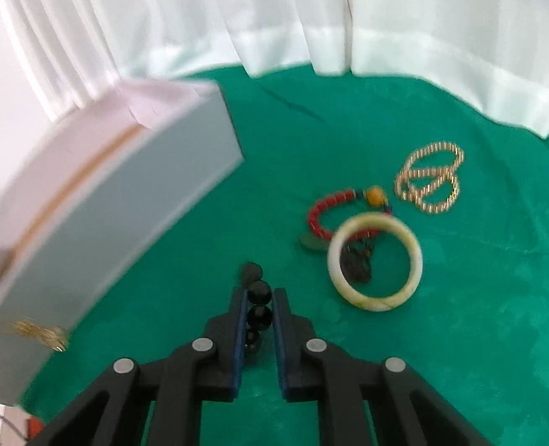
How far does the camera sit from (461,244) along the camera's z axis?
0.18 meters

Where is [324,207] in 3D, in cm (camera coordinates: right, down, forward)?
(4.5, -1.4, 22.6)

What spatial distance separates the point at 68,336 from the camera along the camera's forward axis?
7.33 inches

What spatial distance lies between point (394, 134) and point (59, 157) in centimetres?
53.6

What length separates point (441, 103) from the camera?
285 mm

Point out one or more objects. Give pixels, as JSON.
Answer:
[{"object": "black bead bracelet", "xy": [260, 305]}, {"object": "pale jade bangle", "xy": [375, 267]}, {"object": "green cloth", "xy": [472, 356]}, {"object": "gold bead chain", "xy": [430, 183]}, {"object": "red bead bracelet", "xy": [321, 217]}]

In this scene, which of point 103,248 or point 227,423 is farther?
point 103,248

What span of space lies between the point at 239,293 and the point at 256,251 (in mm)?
112

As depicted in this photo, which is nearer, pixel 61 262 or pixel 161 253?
pixel 61 262

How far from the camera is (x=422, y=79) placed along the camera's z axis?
33.3 centimetres

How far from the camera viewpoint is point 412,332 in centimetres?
15.0

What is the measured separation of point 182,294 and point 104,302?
9.3cm

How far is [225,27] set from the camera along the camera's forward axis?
16.33 inches

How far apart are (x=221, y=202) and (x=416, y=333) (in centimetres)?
21.3

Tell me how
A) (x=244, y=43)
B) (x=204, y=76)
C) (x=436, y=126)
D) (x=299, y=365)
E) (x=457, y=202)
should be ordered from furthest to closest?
(x=204, y=76)
(x=244, y=43)
(x=436, y=126)
(x=457, y=202)
(x=299, y=365)

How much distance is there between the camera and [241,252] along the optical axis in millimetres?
218

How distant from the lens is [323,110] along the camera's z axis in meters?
0.33

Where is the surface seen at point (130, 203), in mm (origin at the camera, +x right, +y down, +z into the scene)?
(-131, -18, 208)
